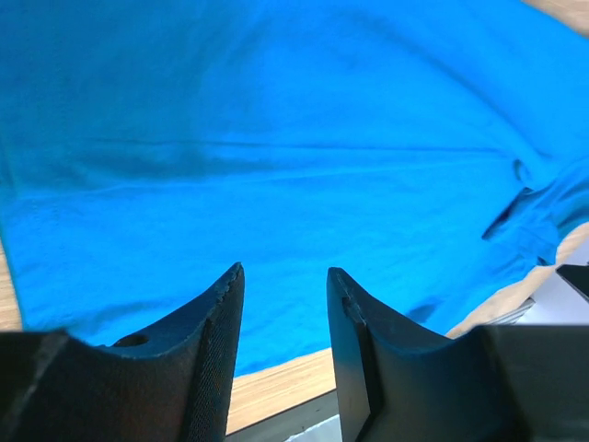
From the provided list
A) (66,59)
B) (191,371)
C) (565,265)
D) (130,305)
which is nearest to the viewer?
(191,371)

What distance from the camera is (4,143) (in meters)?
0.128

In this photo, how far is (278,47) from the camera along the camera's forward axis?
5.95 inches

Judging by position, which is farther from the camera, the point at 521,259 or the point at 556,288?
the point at 556,288

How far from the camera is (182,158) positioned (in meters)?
0.165

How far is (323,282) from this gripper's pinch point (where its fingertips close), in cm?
15.3

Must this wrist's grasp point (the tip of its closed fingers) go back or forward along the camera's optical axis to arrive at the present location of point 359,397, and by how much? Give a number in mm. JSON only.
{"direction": "back", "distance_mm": 71}

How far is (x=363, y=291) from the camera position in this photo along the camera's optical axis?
0.108 m

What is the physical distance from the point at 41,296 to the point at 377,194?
0.206 metres

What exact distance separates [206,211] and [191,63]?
77mm

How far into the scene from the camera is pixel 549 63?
0.239 metres

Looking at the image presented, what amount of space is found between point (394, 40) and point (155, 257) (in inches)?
6.51

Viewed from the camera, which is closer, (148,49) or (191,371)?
(191,371)

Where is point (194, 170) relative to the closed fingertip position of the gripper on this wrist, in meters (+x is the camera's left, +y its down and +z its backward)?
(0.045, -0.043, -0.023)

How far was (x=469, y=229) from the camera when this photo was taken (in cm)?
36.0

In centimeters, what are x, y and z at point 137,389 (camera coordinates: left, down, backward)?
(2.2, 2.3, -4.9)

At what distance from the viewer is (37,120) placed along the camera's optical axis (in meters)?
0.128

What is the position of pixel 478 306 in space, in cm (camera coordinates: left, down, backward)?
(-28.9, 13.1, -56.7)

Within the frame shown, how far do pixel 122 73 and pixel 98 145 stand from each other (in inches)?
1.24

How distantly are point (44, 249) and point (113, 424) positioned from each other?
0.151 meters

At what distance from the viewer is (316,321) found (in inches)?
13.34

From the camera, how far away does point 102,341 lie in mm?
221

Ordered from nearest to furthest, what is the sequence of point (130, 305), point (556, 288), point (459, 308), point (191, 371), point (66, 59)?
point (191, 371) < point (66, 59) < point (130, 305) < point (459, 308) < point (556, 288)

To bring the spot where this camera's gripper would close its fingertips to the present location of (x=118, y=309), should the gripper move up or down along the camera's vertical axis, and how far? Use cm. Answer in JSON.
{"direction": "down", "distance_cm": 3.2}

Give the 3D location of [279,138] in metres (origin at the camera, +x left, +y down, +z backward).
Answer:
(0.008, -0.042, -0.182)

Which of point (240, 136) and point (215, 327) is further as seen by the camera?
point (240, 136)

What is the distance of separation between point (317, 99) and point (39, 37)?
11.2 centimetres
